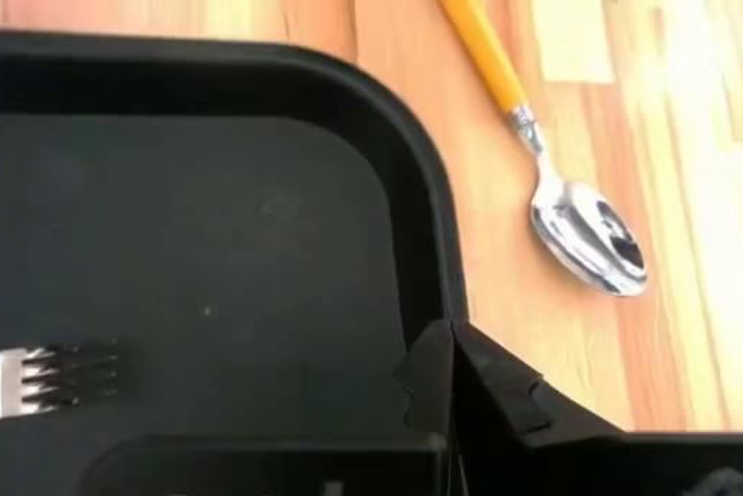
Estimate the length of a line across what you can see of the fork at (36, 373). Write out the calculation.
Real span ≈ 2.1 cm
Endpoints: (32, 346), (42, 411)
Apparent span = √((42 − 32)² + (411 − 346)²) = 66 px
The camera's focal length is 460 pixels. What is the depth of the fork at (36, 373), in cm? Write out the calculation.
Depth = focal length × real span ÷ apparent span = 460 × 2.1 ÷ 66 = 14.6 cm
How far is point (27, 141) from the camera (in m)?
0.17
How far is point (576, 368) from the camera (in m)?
0.20
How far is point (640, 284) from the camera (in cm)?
19.0
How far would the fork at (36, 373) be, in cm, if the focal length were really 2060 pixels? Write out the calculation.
Depth = focal length × real span ÷ apparent span = 2060 × 2.1 ÷ 66 = 65.5 cm
